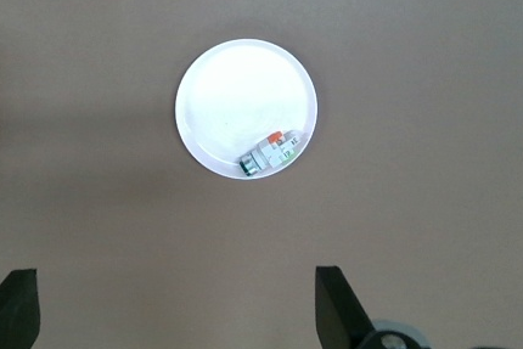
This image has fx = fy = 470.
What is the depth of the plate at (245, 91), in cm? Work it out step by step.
Actual size ≈ 18.5 cm
Edge pixels: (175, 109), (316, 109)
Size in the image = 316 - 175 = 141 px
Depth = focal length · actual size / size in the image = 470 · 18.5 / 141 = 61.7 cm
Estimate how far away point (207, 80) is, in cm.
62.1
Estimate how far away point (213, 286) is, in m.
0.665
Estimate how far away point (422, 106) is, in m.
0.626
